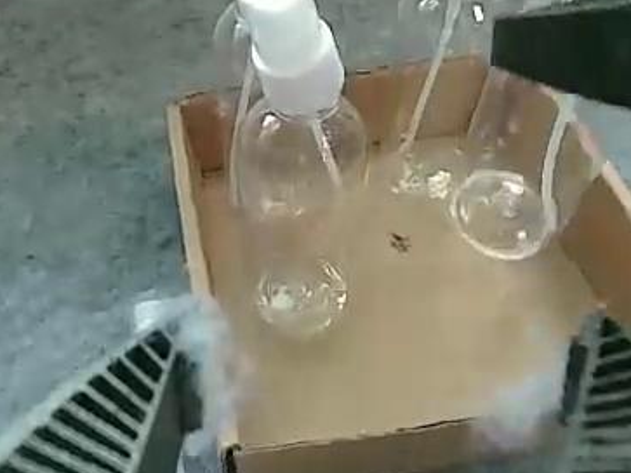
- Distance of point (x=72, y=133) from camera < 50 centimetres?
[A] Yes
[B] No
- A
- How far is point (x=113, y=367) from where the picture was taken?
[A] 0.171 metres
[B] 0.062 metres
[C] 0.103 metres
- C
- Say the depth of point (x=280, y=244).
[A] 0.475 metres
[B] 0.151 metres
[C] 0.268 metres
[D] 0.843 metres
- C
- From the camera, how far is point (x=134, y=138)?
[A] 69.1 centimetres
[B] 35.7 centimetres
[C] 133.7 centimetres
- B
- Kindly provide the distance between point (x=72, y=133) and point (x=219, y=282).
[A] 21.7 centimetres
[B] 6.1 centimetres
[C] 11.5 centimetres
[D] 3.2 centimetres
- C
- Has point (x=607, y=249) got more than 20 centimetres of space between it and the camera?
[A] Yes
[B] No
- A
